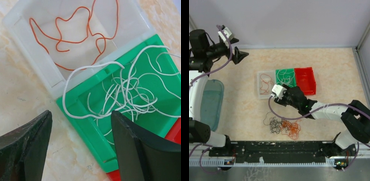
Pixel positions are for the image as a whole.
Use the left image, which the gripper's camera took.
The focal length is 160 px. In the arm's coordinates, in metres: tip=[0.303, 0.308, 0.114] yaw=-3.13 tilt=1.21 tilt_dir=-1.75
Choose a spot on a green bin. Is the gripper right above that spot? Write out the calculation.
Green bin: at (96, 142)
Where the gripper would land: (52, 123)
Error right in the image: about 0.049 m
Error up in the image: about -0.025 m
Image right, in the arm's axes = (cos(yaw), sin(yaw)) = (cos(-3.13), sin(-3.13)) = (-1.000, -0.012)
Image up, in the arm's axes = (-sin(yaw), cos(yaw)) = (0.012, -1.000)
Move = error right * image right + error up * image up = 0.049 * (-1.000, -0.012) + (-0.025) * (0.012, -1.000) = (-0.049, 0.024) m
New position = tip + move = (0.303, 0.308) + (-0.049, 0.024) = (0.254, 0.332) m
Length of the move = sqrt((-0.049)^2 + 0.024^2) = 0.055 m
Lined up (within 0.02 m)? 0.055 >= 0.02, so no
